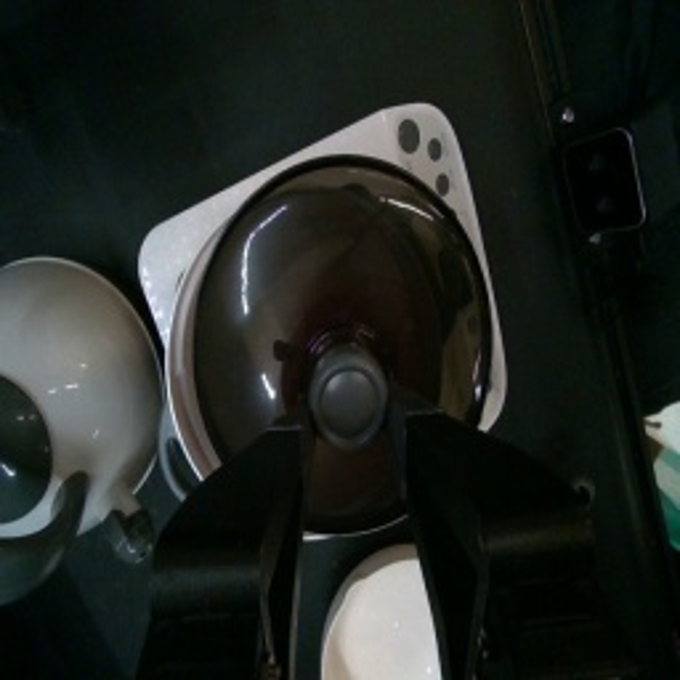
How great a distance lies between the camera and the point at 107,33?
245 mm

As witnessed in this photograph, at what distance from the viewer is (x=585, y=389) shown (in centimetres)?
31.3

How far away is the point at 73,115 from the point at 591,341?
0.37 metres

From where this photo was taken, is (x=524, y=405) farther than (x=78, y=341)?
Yes

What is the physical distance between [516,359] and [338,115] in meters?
0.18

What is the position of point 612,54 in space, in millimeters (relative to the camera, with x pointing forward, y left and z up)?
(271, -178, 142)

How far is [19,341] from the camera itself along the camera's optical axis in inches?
8.19

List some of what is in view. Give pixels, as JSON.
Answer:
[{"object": "lid", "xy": [333, 293]}]

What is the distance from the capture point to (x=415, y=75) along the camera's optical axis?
0.868ft

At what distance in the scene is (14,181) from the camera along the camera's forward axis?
252mm

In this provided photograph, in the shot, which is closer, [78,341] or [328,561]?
[78,341]

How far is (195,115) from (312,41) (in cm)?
8.0

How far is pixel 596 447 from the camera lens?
0.32 m

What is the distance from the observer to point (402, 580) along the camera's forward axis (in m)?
0.30

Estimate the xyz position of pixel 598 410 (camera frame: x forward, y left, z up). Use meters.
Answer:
(0.317, -0.197, -0.039)

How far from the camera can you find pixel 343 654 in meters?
0.30

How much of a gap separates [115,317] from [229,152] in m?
0.10
